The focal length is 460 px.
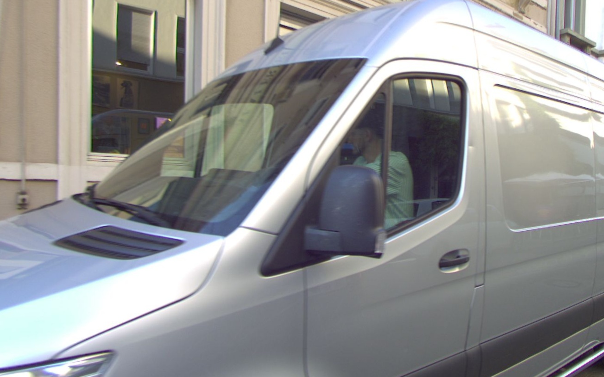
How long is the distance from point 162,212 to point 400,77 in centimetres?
103

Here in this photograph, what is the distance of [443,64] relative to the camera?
6.21 feet

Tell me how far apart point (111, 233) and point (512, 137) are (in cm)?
206

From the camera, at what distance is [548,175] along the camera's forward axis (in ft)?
9.02

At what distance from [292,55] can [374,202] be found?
2.64 ft

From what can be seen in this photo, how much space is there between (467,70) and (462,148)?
0.38m

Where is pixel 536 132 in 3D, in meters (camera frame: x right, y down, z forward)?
(1.41, -0.33, 2.65)

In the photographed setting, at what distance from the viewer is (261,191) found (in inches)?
64.5

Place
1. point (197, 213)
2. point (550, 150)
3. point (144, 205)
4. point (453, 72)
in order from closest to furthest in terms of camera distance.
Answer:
point (197, 213) < point (144, 205) < point (453, 72) < point (550, 150)

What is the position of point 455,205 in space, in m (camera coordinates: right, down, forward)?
(0.70, 0.07, 2.06)

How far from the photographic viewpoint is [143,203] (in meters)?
1.96

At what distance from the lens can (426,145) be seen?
2.28 meters

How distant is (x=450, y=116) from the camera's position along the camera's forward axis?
240cm

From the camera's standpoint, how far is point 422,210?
2.32 meters

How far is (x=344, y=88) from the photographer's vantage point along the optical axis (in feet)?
6.01

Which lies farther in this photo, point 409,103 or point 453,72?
point 409,103

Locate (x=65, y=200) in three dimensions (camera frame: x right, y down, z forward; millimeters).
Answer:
(-1152, 58, 2367)

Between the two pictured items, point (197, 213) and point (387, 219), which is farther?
point (387, 219)

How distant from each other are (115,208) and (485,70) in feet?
6.33

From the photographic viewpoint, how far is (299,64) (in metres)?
2.11

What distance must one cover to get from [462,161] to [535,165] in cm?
67

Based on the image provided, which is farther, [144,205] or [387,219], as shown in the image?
[387,219]

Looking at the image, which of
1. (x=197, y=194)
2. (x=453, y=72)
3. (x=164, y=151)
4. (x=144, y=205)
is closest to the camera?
(x=197, y=194)
